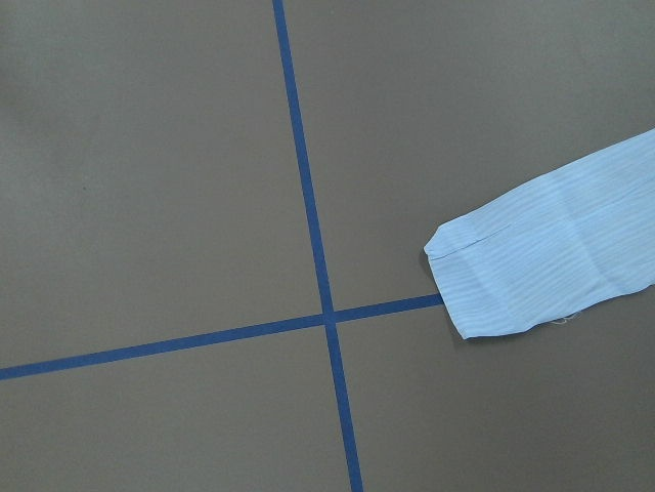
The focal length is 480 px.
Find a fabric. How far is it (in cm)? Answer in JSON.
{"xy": [563, 245], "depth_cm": 42.5}
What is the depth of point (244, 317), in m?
0.428
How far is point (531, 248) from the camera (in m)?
0.425
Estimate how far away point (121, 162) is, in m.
0.456
